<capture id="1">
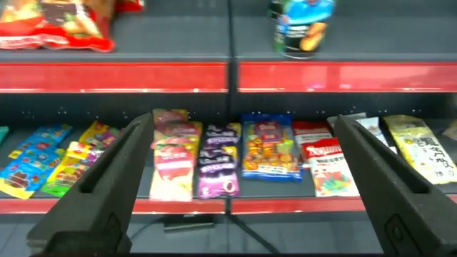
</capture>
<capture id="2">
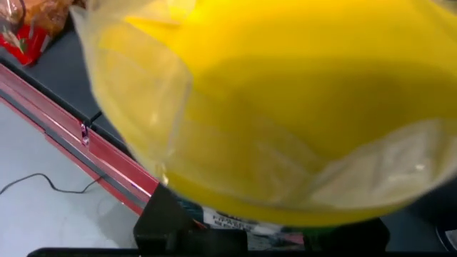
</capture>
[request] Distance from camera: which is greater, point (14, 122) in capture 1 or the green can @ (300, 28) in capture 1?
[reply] point (14, 122) in capture 1
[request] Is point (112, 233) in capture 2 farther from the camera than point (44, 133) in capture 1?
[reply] yes
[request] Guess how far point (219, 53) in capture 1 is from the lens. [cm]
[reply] 31.9
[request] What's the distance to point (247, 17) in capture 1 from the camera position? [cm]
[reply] 40.7
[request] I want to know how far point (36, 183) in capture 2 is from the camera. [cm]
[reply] 120.9
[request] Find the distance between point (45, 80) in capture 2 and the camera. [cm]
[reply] 37.5
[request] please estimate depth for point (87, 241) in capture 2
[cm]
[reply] 109.9
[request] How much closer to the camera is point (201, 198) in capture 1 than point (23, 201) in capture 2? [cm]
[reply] 55.5
